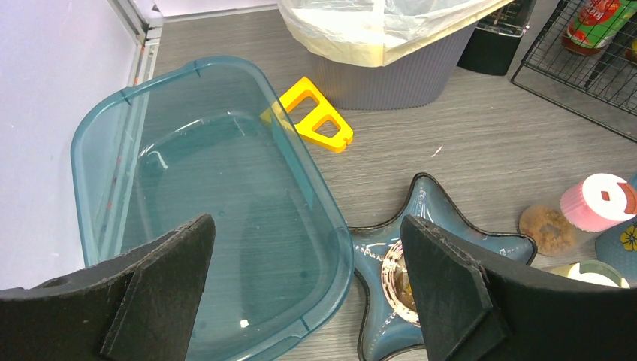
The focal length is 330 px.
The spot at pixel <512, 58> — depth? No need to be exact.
About 46 cm.
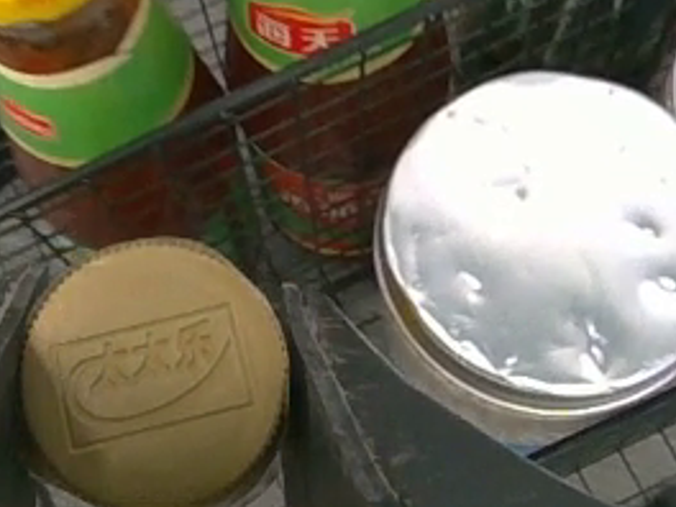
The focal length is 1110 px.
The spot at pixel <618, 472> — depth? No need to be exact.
About 35 cm.
